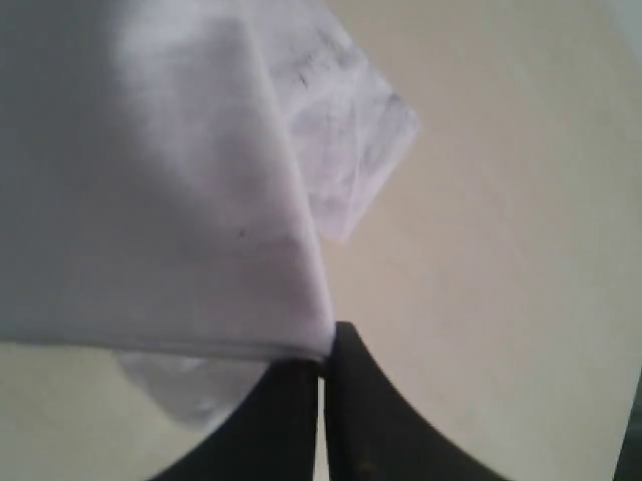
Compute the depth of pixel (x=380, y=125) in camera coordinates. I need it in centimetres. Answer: about 29.8 centimetres
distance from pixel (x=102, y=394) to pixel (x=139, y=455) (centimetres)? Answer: about 3.0 centimetres
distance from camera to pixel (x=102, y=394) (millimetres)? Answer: about 198 millimetres
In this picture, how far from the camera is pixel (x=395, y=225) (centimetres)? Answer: about 29.7 centimetres
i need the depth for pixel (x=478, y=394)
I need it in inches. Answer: about 12.7 inches
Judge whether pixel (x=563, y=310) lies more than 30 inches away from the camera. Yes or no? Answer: no
